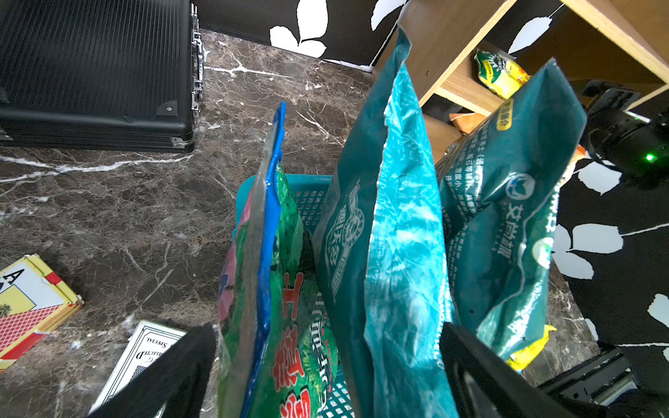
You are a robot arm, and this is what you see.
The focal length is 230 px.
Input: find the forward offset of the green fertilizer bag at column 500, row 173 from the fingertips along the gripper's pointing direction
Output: About 10.3 centimeters.
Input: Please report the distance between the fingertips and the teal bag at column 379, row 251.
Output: About 4.2 centimeters.
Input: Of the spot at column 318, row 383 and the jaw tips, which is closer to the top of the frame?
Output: The jaw tips.
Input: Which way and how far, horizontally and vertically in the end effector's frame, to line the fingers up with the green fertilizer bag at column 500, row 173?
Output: Right by 12.9 centimeters, up by 2.8 centimeters.
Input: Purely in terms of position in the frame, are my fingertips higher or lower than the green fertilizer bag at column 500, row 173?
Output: Lower.
